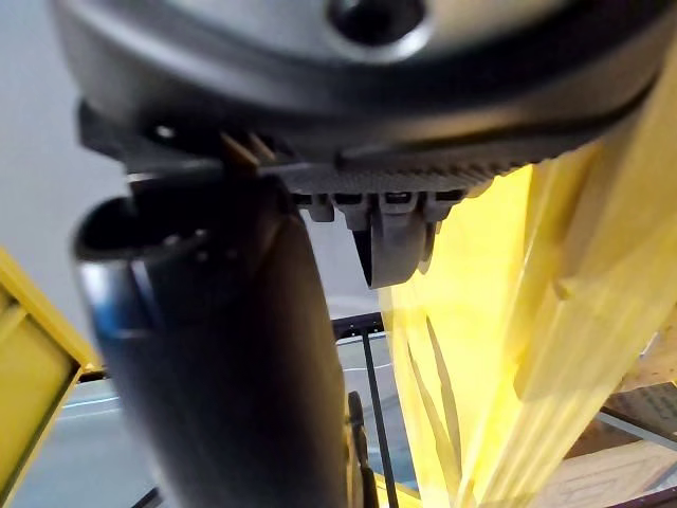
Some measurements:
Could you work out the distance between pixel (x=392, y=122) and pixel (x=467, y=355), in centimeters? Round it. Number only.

16

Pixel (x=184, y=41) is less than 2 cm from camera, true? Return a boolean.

false

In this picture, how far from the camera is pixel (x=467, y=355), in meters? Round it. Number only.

0.18

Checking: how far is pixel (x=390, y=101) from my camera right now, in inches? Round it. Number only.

2

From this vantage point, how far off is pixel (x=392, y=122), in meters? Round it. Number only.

0.05

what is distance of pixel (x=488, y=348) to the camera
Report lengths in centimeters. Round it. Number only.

15

